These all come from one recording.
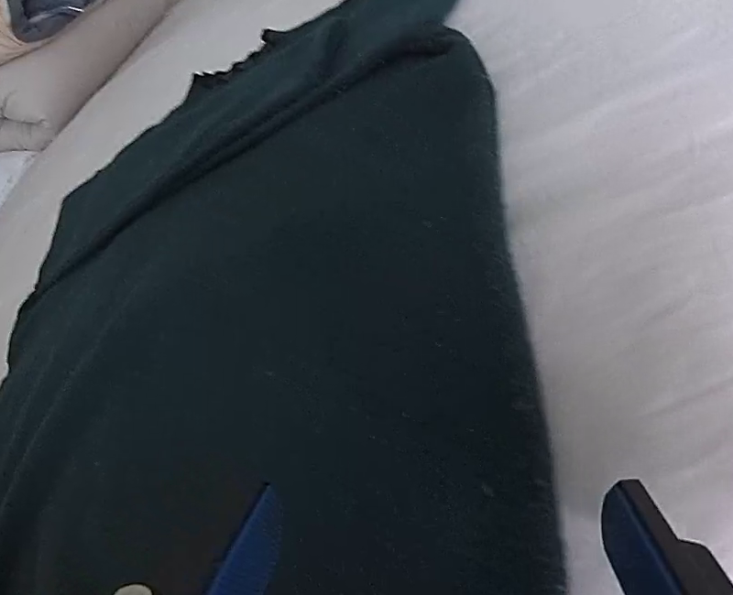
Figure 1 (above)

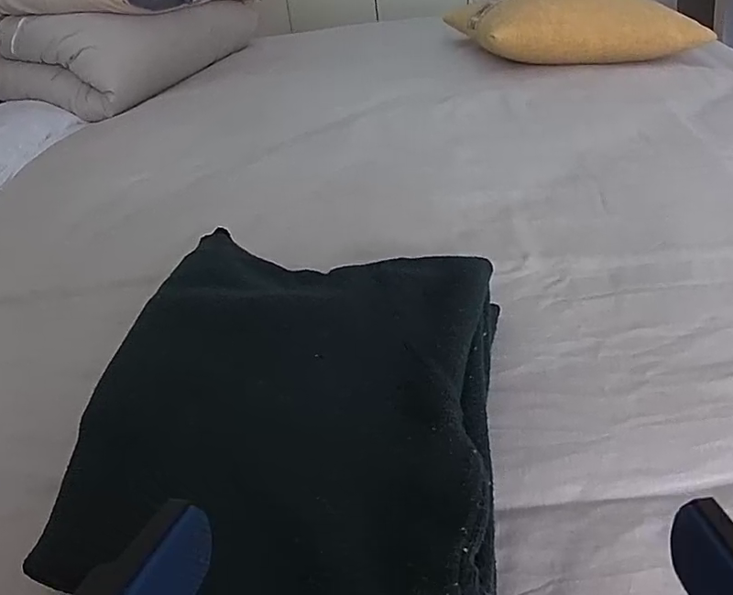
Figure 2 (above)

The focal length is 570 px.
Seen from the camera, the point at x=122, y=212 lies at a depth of 62.9 centimetres.
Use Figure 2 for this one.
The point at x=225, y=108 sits 96.6 centimetres from the camera.
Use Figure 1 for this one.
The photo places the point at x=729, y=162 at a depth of 15.9 centimetres.
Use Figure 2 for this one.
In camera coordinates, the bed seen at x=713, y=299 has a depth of 33.2 centimetres.
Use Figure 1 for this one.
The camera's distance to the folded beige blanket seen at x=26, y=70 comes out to 115.4 centimetres.
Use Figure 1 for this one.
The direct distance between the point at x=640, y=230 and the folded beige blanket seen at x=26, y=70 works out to 148.8 centimetres.
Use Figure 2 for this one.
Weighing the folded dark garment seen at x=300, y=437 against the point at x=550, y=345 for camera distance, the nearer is the folded dark garment seen at x=300, y=437.
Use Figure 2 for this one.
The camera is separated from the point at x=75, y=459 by 28.2 centimetres.
